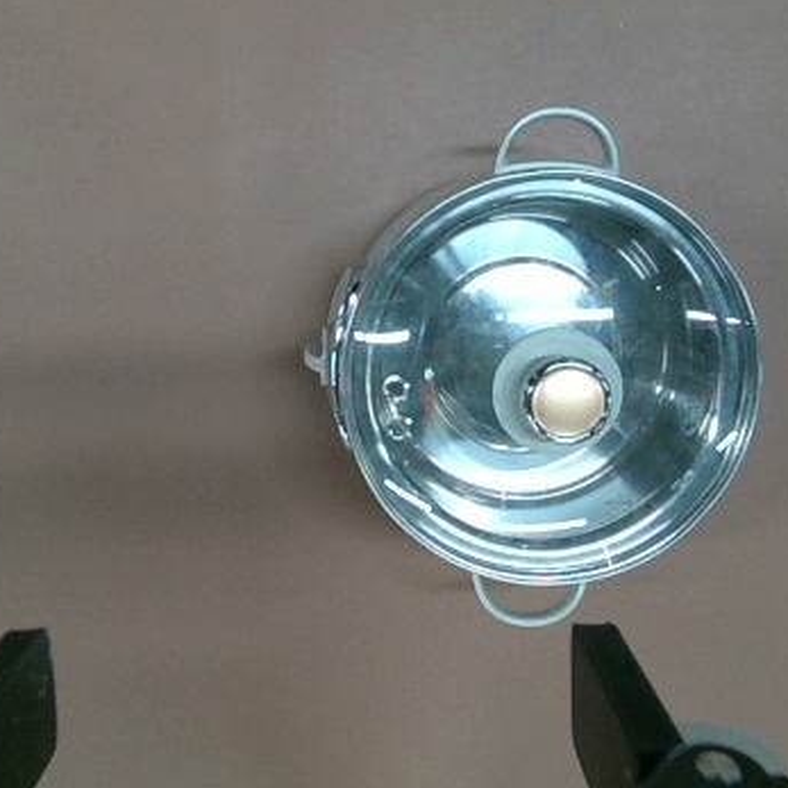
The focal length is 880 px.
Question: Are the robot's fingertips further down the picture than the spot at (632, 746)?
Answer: no

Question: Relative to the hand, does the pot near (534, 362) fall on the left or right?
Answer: right

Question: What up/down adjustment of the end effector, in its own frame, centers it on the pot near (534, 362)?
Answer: up: 0.4 cm

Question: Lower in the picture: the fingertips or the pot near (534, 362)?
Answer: the fingertips

